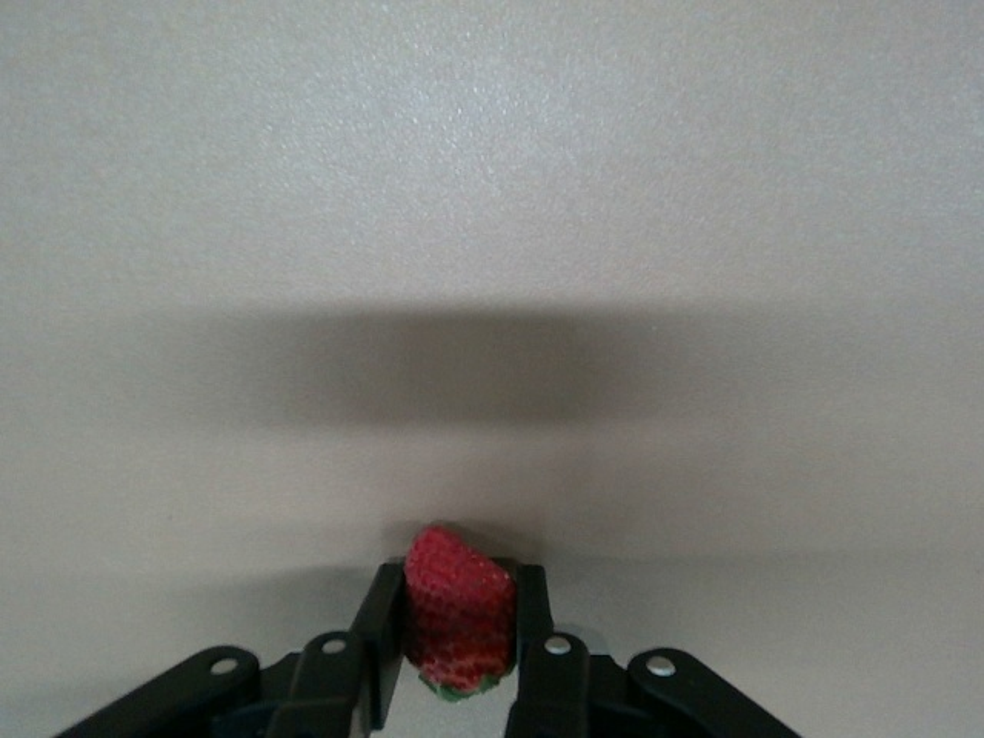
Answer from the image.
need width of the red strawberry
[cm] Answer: 2.5 centimeters
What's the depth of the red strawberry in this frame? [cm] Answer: 13.9 centimeters
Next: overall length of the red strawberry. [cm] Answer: 3.6 centimeters
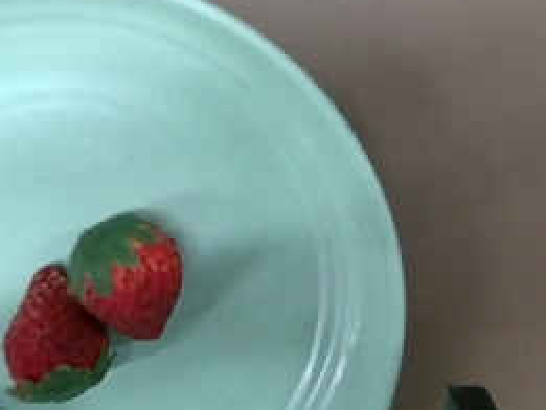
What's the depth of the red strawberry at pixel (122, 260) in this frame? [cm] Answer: 22.7 centimeters
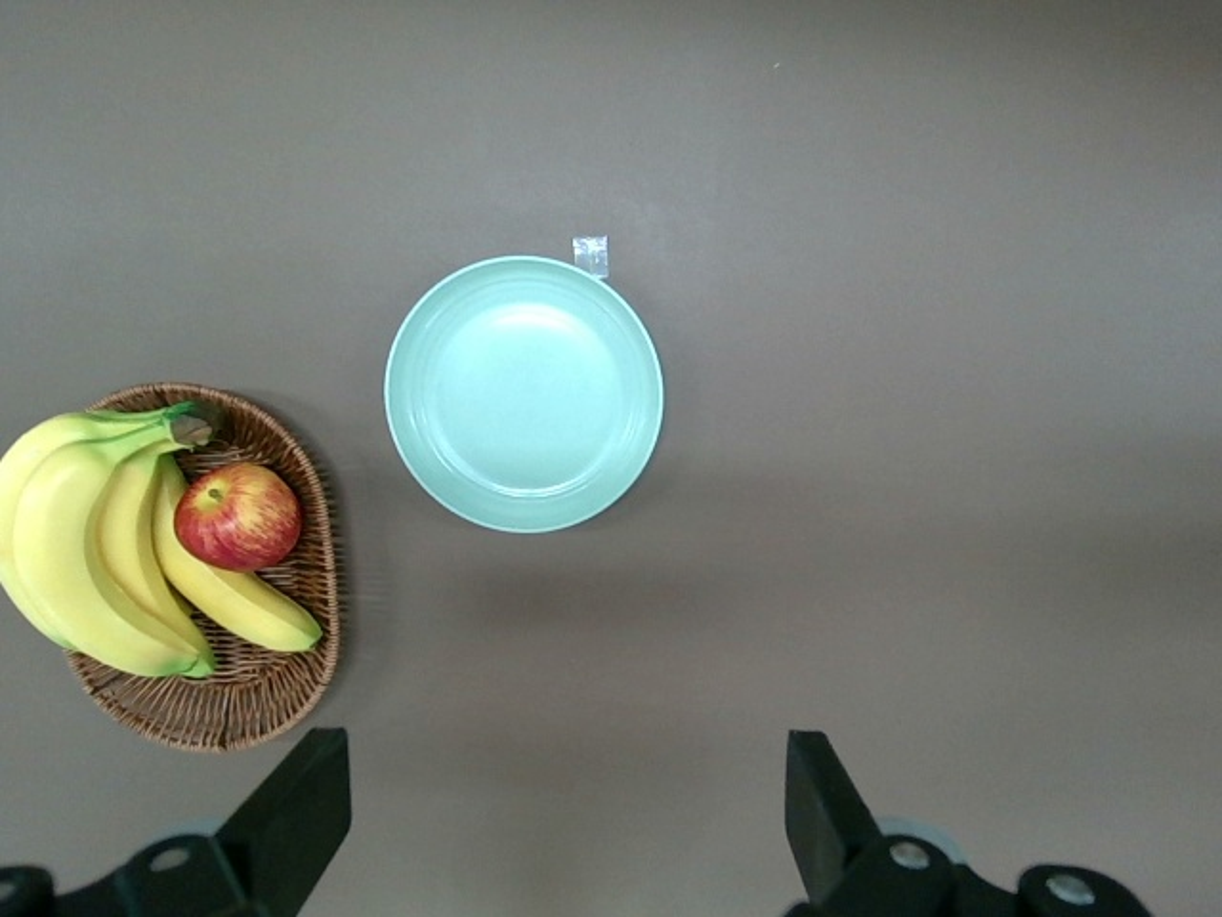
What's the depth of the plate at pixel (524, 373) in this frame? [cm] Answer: 54.7 centimeters
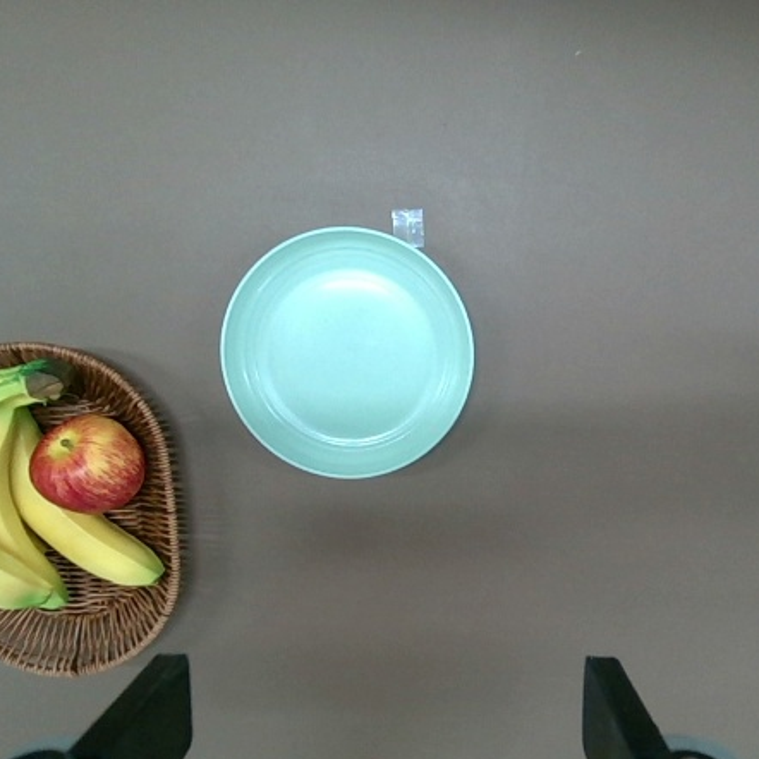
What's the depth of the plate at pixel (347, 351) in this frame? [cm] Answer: 54.3 centimeters
